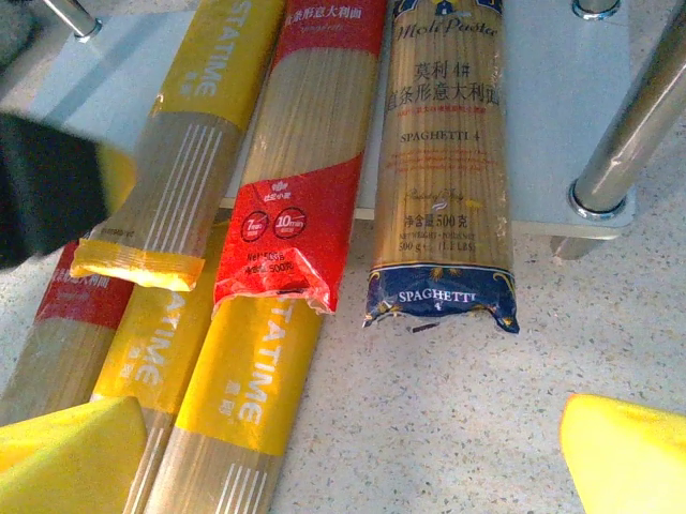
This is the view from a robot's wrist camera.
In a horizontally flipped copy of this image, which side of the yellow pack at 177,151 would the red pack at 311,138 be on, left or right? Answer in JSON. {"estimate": "left"}
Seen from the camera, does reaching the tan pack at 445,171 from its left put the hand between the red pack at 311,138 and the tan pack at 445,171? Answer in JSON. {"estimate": "yes"}
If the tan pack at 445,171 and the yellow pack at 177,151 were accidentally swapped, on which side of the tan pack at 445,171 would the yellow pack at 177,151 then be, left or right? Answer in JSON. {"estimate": "right"}
